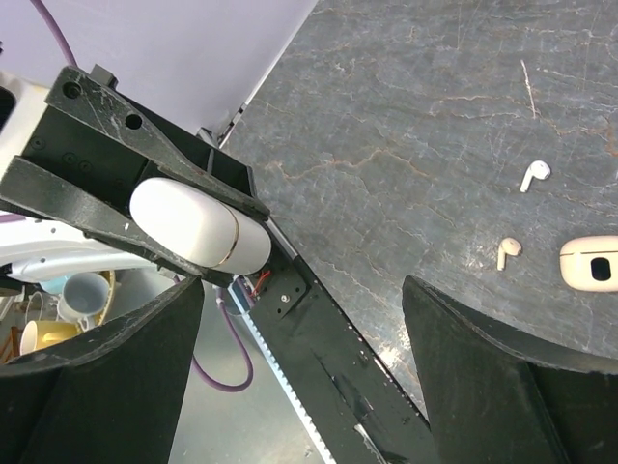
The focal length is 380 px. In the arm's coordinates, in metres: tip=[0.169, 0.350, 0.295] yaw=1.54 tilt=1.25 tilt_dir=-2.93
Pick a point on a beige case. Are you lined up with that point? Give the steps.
Beige case: at (586, 275)
Spot straight below the gripper: (476, 322)
Offset right in the picture ≈ 0.095 m
Offset up in the picture ≈ 0.031 m
Picture right, in the arm's axes = (cos(yaw), sin(yaw)) = (cos(1.54), sin(1.54)) = (0.031, 1.000)
Picture up, in the arm's axes = (-sin(yaw), cos(yaw)) = (-1.000, 0.031)
Move = offset right · picture right + offset up · picture up = 0.095 · (0.031, 1.000) + 0.031 · (-1.000, 0.031) = (-0.028, 0.096) m
Target = tip + move = (0.169, 0.350) + (-0.028, 0.096) = (0.141, 0.446) m
Distance to move = √((-0.028)² + 0.096²) = 0.100 m
Lined up (within 0.02 m)? 0.100 ≥ 0.02, so no
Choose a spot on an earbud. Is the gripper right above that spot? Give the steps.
Earbud: at (537, 169)
Spot straight below the gripper: (476, 322)
Offset right in the picture ≈ 0.076 m
Offset up in the picture ≈ 0.135 m
Picture right, in the arm's axes = (cos(yaw), sin(yaw)) = (cos(1.54), sin(1.54)) = (0.031, 1.000)
Picture up, in the arm's axes = (-sin(yaw), cos(yaw)) = (-1.000, 0.031)
Move = offset right · picture right + offset up · picture up = 0.076 · (0.031, 1.000) + 0.135 · (-1.000, 0.031) = (-0.133, 0.080) m
Target = tip + move = (0.169, 0.350) + (-0.133, 0.080) = (0.036, 0.430) m
Distance to move = √((-0.133)² + 0.080²) = 0.155 m
Lined up (within 0.02 m)? 0.155 ≥ 0.02, so no
